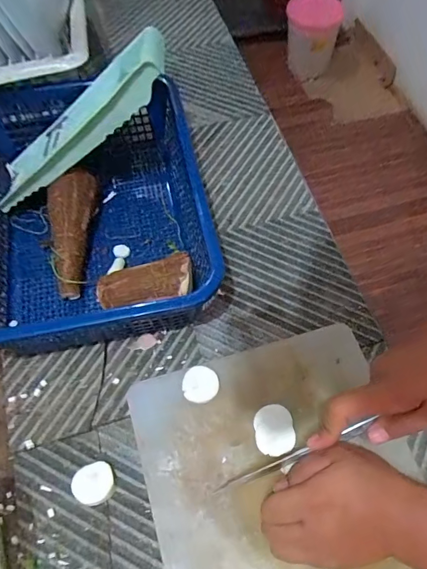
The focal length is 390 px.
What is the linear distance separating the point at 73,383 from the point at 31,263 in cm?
16.4

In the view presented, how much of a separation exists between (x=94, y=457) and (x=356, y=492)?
242mm

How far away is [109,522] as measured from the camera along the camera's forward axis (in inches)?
12.88

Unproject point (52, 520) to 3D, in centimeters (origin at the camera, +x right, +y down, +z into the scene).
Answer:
(-14.2, 21.0, 33.0)

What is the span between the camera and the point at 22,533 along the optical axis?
0.33 metres

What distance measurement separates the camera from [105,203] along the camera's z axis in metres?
0.54

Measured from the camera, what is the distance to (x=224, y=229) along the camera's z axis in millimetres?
511

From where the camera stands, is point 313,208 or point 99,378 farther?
point 313,208

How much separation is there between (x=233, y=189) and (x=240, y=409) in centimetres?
30.5

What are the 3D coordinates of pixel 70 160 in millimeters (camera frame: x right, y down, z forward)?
(-150, -128, 472)

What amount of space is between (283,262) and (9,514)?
38.3cm

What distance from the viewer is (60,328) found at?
1.146ft

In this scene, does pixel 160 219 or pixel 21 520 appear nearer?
pixel 21 520

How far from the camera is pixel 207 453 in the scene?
35.2cm

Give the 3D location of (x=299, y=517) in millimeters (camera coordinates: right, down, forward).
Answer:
(65, 176, 263)

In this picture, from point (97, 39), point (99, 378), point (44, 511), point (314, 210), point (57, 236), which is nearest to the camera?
point (44, 511)

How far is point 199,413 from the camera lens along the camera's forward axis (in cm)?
37.3

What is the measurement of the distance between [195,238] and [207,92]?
303 millimetres

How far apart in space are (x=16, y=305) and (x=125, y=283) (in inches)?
5.77

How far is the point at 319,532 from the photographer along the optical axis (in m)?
0.26

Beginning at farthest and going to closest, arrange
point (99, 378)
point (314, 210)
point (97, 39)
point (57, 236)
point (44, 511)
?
1. point (97, 39)
2. point (314, 210)
3. point (57, 236)
4. point (99, 378)
5. point (44, 511)

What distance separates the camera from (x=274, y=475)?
0.34 metres
